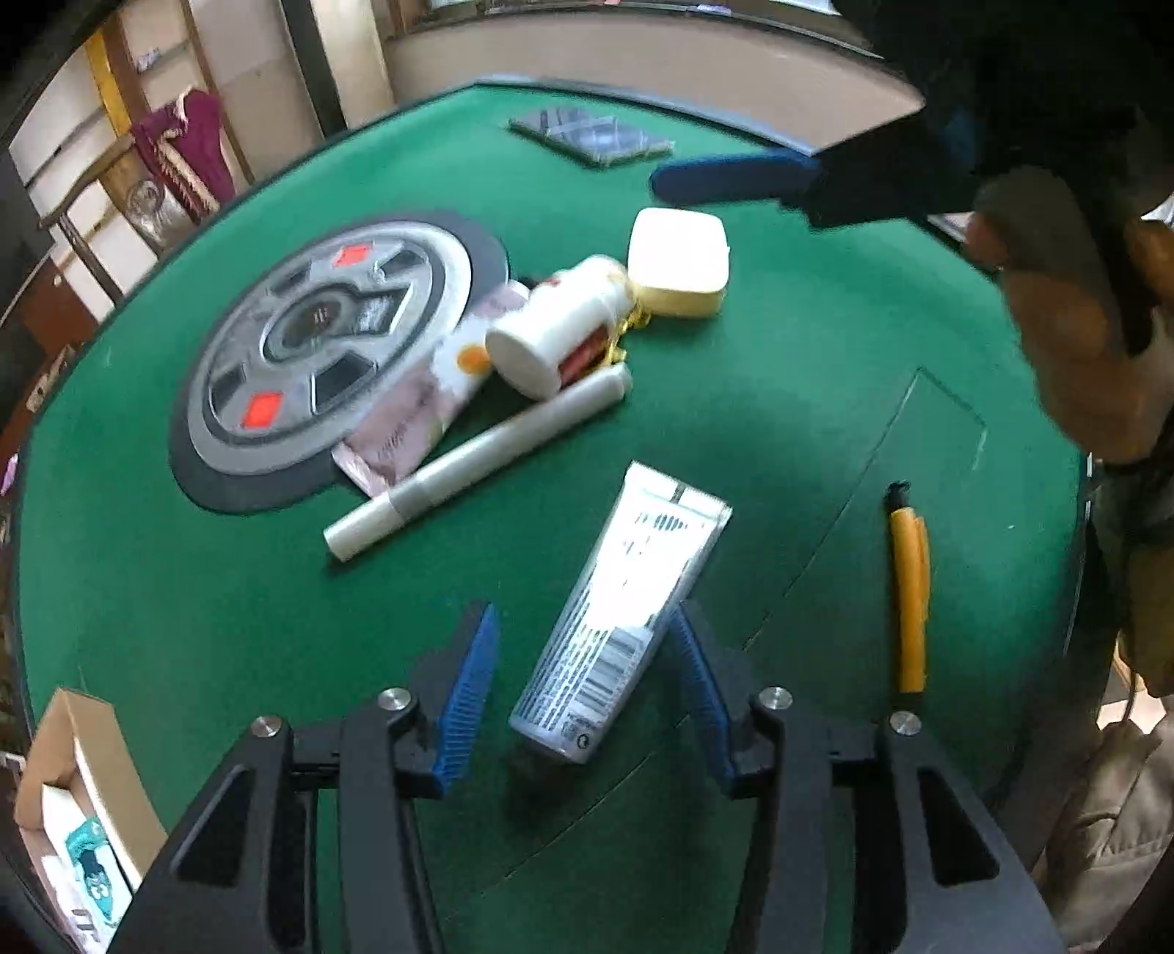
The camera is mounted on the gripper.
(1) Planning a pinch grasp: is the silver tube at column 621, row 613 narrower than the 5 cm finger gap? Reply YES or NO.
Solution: YES
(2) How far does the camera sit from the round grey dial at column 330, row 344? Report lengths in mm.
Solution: 196
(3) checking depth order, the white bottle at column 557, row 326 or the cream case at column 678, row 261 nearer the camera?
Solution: white bottle
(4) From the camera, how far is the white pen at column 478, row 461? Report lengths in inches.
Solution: 6.0
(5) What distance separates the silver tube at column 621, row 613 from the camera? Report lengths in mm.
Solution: 121
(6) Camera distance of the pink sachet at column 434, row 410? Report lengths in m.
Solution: 0.161
